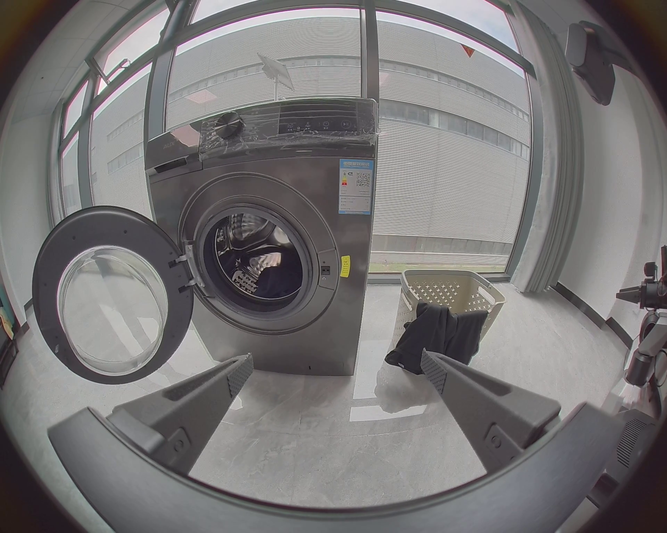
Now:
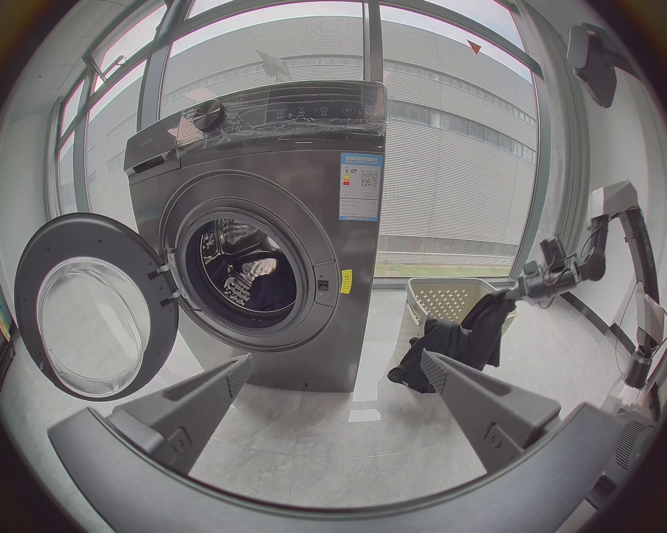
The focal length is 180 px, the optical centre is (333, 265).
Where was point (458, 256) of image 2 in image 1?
[454, 252]
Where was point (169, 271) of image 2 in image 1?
[186, 261]
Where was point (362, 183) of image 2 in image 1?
[357, 183]
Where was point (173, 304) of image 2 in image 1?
[189, 291]
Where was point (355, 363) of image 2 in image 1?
[354, 346]
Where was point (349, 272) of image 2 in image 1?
[348, 258]
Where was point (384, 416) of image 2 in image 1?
[383, 398]
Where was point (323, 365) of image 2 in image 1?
[325, 347]
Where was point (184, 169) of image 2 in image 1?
[206, 171]
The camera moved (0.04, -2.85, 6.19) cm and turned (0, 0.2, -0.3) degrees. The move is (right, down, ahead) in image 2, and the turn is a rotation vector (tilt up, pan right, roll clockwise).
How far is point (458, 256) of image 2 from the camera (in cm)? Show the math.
Same point in image 1: (454, 252)
Lens distortion: too large to triangulate
Estimated depth ≈ 119.5 cm
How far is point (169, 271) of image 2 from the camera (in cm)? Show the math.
Same point in image 1: (186, 261)
Lens distortion: too large to triangulate
Estimated depth ≈ 35.6 cm
